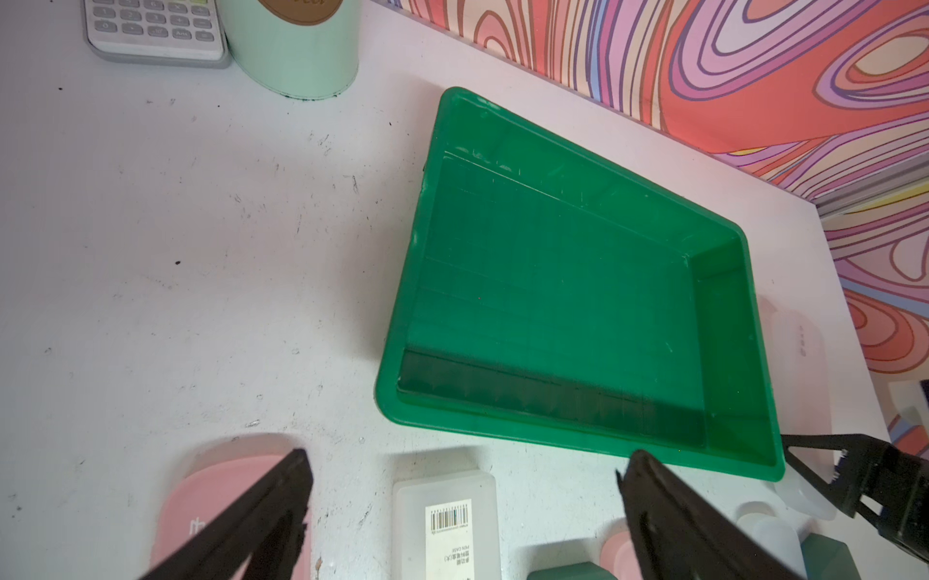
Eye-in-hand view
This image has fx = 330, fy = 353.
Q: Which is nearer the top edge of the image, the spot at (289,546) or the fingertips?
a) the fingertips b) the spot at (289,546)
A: a
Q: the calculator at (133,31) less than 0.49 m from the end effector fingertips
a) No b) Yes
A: b
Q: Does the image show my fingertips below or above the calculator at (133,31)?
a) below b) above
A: a
